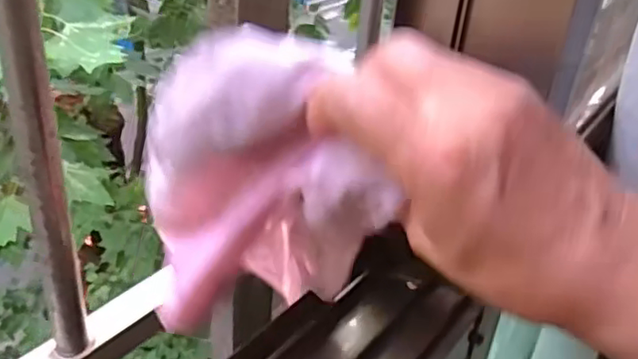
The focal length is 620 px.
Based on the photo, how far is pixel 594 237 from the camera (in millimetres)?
206

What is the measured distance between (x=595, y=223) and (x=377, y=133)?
7.8cm

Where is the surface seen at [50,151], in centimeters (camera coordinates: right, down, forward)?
(-11.5, -1.2, 26.7)

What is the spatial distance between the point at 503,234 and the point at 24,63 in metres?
0.192

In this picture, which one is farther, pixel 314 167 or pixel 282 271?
pixel 282 271

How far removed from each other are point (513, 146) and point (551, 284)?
0.048 m

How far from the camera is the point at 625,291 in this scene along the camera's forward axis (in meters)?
0.203

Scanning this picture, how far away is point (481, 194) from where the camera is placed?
20.1 centimetres

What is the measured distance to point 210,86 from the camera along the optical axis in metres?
0.252

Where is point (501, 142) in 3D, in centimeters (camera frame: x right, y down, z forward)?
(5.9, -1.2, 20.1)

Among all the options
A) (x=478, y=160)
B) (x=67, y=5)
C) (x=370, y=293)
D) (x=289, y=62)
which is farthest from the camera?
(x=67, y=5)

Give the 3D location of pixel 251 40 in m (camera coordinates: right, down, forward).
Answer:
(-0.027, -0.057, 0.253)

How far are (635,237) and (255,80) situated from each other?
14.7 cm

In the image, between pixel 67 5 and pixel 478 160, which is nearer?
pixel 478 160

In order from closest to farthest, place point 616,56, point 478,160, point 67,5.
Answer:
point 478,160, point 616,56, point 67,5

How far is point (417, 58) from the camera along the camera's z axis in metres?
0.226

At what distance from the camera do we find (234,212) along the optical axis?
264 mm

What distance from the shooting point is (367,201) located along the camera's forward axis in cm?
24.5

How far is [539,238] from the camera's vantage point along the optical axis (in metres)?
0.206

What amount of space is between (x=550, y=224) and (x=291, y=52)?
0.116 m

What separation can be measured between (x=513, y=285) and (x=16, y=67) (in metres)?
0.203

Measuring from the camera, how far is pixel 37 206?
0.899ft
